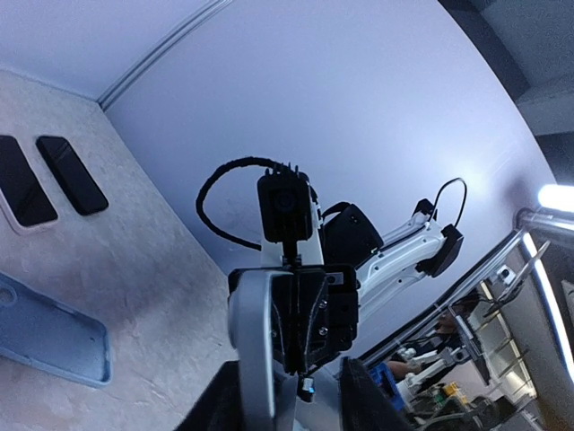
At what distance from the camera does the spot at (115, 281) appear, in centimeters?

Around 36.5 cm.

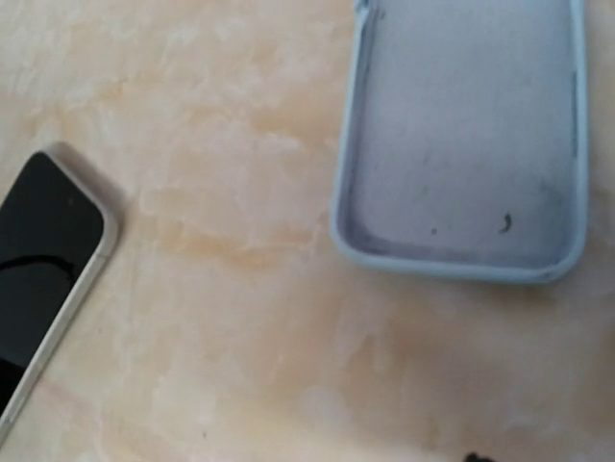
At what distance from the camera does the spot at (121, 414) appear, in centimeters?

Around 17.5 cm.

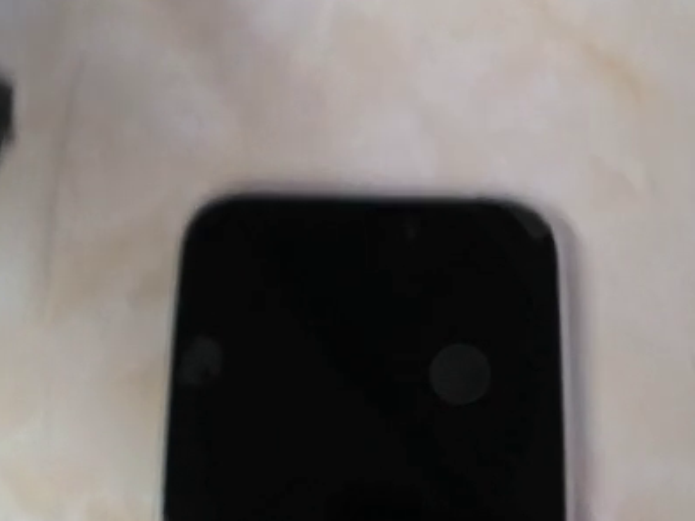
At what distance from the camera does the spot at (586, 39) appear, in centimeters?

Around 18.9 cm.

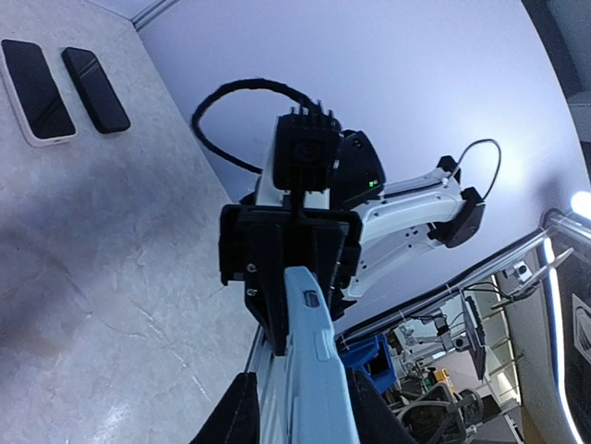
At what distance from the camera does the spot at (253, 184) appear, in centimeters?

Around 78.5 cm.

